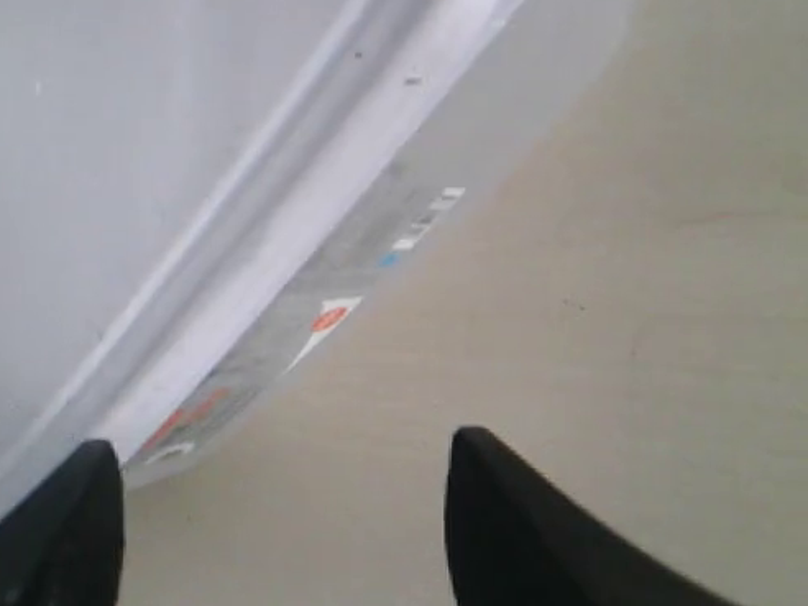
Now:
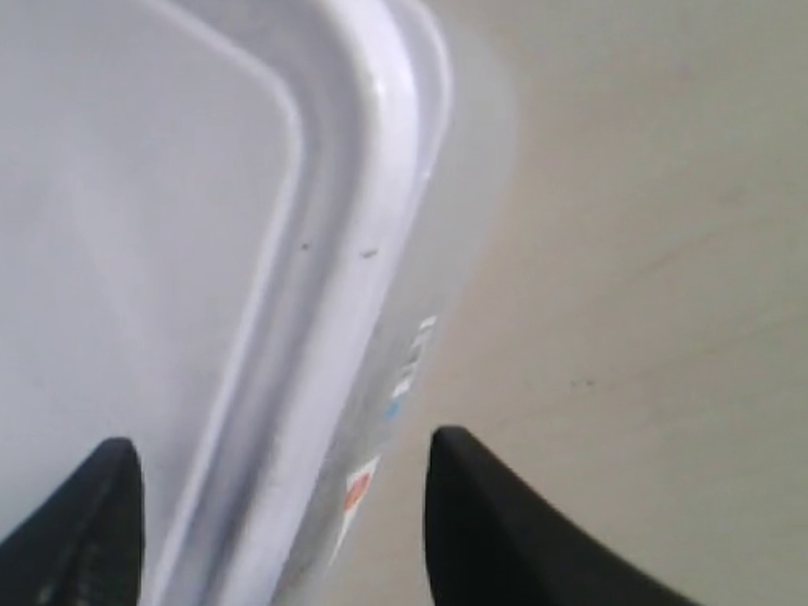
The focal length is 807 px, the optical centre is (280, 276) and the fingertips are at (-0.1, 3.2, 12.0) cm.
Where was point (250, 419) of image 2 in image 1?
[250, 202]
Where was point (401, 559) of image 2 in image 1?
[345, 396]
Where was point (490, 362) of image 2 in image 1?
[495, 255]
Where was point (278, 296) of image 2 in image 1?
[315, 97]
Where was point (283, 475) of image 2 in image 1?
[259, 258]
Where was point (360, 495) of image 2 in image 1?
[332, 324]
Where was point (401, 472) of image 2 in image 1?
[376, 326]
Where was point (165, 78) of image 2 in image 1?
out of view
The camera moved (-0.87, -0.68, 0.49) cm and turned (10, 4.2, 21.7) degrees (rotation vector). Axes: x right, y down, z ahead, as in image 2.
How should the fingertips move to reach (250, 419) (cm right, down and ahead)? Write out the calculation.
Match in image 1: (250, 202)
Lens distortion: small
Corrected for the turn = (250, 202) rotated by (-10, -4.2, -21.7) degrees = (193, 368)
Parallax in x = 193 - 250 = -57 px
Pixels from centre = 193 - 280 = -87 px
Depth = (focal length * move right - pixels from centre * move ahead) / parallax = (807 * (-0.87) - (-87) * 0.49) / (-57) = (-702.09 - (-42.63)) / (-57) = -659.46 / (-57) = 11.6 cm
Right of the camera = (x - centre x) * depth / focal length = (250 - 280) * 11.6 / 807 = -0.4 cm
Down from the camera = (y - centre y) * depth / focal length = (419 - 276) * 11.6 / 807 = 2.1 cm
Offset = (right, down, depth) - fingertips = (-0.4, 2.1, 11.6) - (-0.1, 3.2, 12.0) = (-0.3, -1.1, -0.4) cm
Between the fingers? maybe
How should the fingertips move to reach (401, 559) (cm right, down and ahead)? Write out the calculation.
Match in image 1: (345, 396)
Lens distortion: small
Corrected for the turn = (345, 396) rotated by (-10, -4.2, -21.7) degrees = (356, 518)
Parallax in x = 356 - 401 = -45 px
Pixels from centre = 356 - 280 = 76 px
Depth = (focal length * move right - pixels from centre * move ahead) / parallax = (807 * (-0.87) - 76 * 0.49) / (-45) = (-702.09 - 37.24) / (-45) = -739.33 / (-45) = 16.4 cm
Right of the camera = (x - centre x) * depth / focal length = (401 - 280) * 16.4 / 807 = 2.5 cm
Down from the camera = (y - centre y) * depth / focal length = (559 - 276) * 16.4 / 807 = 5.8 cm
Offset = (right, down, depth) - fingertips = (2.5, 5.8, 16.4) - (-0.1, 3.2, 12.0) = (2.6, 2.6, 4.4) cm
Between the fingers? no
